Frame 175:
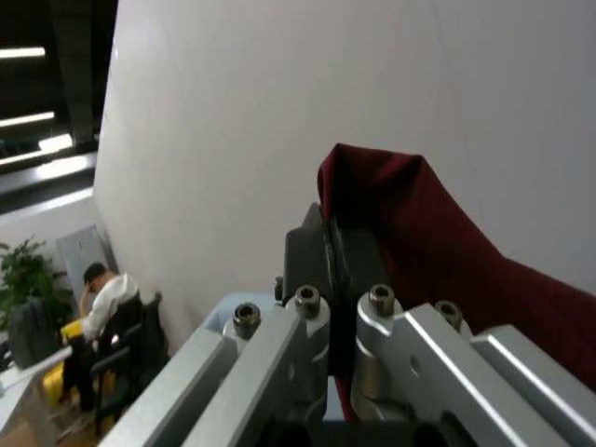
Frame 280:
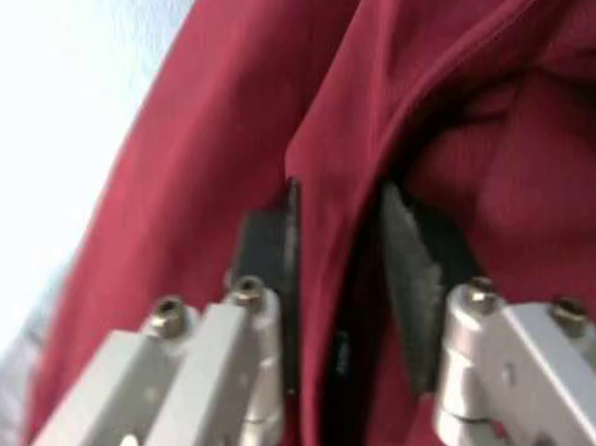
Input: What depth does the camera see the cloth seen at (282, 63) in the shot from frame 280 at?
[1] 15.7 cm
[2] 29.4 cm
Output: [1] 15.7 cm
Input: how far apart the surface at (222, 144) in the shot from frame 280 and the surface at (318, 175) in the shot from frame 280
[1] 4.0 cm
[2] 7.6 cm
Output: [1] 4.0 cm
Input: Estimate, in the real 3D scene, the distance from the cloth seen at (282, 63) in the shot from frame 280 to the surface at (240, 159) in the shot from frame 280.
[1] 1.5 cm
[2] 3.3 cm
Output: [2] 3.3 cm
